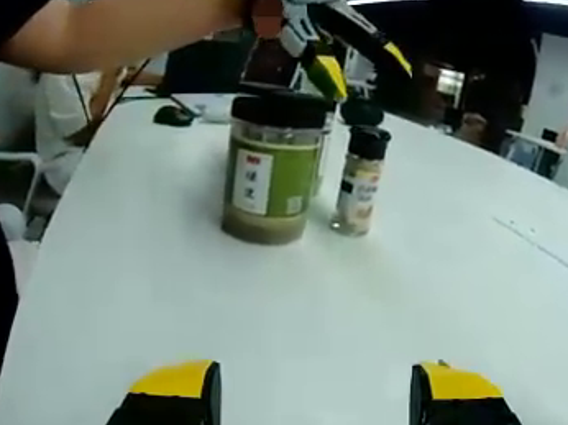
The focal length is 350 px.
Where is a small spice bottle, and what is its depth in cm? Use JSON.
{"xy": [363, 168], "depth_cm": 33.0}
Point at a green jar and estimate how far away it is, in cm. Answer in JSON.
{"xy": [279, 127], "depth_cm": 27.0}
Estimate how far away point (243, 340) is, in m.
0.200
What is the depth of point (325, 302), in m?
0.250
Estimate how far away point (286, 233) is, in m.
0.311
